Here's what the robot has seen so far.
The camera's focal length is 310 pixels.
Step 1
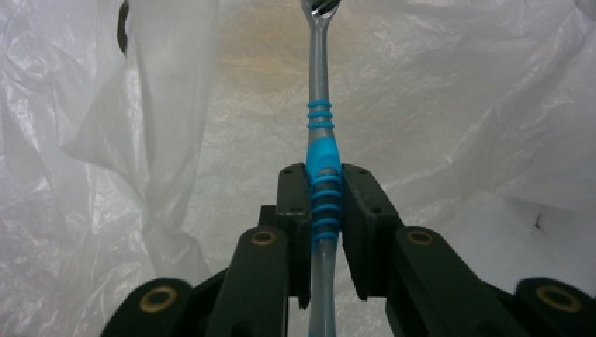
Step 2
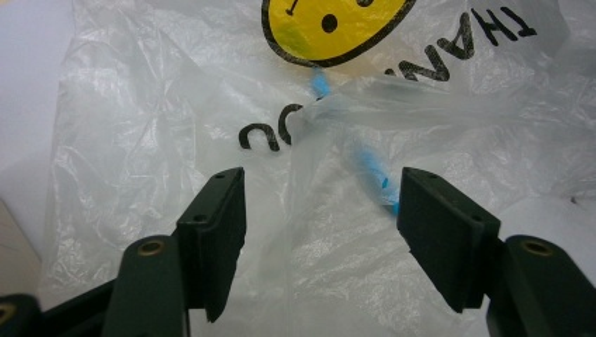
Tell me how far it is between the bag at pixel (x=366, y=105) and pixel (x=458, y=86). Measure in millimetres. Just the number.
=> 76
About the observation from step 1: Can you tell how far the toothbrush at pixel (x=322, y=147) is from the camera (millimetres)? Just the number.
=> 102
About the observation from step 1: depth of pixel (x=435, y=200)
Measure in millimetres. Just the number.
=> 186
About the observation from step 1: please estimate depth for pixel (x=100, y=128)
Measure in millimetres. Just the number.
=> 185
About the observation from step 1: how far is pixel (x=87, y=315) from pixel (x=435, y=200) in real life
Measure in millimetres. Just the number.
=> 202
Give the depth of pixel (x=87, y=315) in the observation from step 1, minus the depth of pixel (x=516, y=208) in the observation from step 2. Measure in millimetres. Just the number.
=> -32
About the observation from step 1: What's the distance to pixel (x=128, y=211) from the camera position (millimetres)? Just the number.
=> 172
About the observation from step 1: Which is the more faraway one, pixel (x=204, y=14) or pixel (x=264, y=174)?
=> pixel (x=204, y=14)
